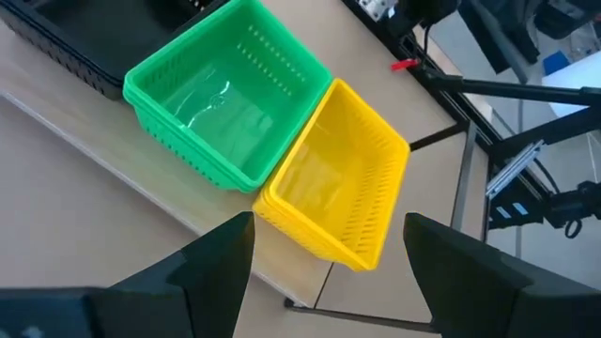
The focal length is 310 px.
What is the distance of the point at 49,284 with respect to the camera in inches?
8.97

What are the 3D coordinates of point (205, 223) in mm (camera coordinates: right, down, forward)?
(-84, 44, 260)

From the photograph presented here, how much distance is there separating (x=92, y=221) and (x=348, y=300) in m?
0.283

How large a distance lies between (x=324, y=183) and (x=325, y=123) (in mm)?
68

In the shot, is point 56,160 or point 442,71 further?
point 442,71

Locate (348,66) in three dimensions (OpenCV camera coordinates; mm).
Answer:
(76, -176, 505)

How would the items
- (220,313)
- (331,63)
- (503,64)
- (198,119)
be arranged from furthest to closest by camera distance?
1. (503,64)
2. (331,63)
3. (198,119)
4. (220,313)

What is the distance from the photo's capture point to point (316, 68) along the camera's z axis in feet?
0.996

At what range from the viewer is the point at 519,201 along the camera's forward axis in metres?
0.729

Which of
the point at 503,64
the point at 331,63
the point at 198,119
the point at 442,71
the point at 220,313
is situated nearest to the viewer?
the point at 220,313

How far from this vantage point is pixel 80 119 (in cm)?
23.4

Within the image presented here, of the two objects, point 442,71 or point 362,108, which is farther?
point 442,71

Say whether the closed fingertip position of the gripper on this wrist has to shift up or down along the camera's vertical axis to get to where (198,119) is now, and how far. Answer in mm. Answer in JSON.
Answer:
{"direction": "up", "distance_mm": 69}

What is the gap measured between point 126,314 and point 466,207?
621 mm

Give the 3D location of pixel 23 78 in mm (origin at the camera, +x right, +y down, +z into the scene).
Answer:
(-205, -69, 222)

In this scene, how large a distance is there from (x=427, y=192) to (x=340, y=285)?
247 millimetres

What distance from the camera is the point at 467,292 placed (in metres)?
0.072

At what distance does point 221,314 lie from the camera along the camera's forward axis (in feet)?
0.247

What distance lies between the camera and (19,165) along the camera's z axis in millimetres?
239

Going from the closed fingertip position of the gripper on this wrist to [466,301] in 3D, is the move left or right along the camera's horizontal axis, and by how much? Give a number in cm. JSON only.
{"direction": "right", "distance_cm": 2.9}

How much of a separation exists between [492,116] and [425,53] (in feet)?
0.846

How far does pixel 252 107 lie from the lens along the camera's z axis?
32.2 centimetres

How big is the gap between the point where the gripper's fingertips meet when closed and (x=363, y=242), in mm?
176

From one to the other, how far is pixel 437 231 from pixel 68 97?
276 millimetres

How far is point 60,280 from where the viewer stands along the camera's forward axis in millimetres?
232

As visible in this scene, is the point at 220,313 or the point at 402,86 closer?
the point at 220,313

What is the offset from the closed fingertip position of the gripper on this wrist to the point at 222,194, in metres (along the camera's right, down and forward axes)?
(-0.084, 0.002, 0.166)
